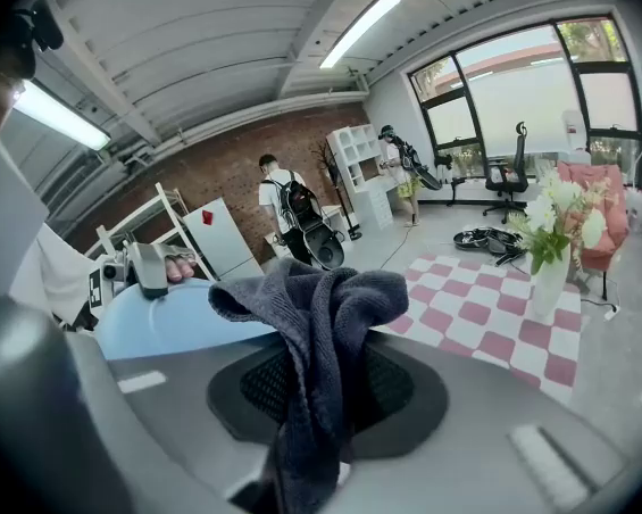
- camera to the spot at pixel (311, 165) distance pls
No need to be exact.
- 2.9m
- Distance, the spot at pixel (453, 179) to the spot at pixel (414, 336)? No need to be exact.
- 3.4m
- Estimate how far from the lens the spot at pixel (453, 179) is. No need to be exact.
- 2.4m
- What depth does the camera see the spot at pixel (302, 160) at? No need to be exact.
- 2.8m
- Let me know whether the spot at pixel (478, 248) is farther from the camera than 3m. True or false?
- False
